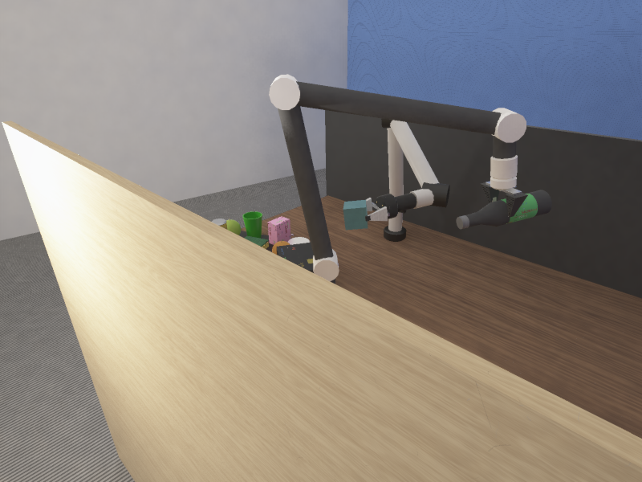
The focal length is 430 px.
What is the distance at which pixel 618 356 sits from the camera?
1.029 metres

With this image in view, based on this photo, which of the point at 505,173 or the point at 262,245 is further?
the point at 262,245

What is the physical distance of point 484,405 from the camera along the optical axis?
272 mm

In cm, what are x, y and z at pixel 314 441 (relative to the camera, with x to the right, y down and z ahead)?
(-0.6, 21.3, 45.3)

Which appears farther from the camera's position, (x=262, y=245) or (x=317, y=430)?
(x=262, y=245)

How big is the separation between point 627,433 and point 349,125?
168.2 centimetres

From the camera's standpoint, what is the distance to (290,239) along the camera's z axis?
60.81 inches

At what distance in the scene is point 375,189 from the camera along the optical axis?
5.970ft

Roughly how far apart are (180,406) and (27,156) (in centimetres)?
69.5

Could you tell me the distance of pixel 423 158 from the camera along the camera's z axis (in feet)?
4.041

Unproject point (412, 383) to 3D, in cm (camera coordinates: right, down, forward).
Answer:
(6.7, 10.5, 31.3)

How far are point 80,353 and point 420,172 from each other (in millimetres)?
1967

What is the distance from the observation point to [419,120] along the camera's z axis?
0.913 m

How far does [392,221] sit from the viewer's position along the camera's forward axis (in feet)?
5.181

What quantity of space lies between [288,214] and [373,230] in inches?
15.28

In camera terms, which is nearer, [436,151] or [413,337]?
[413,337]

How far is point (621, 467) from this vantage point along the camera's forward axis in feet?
0.724
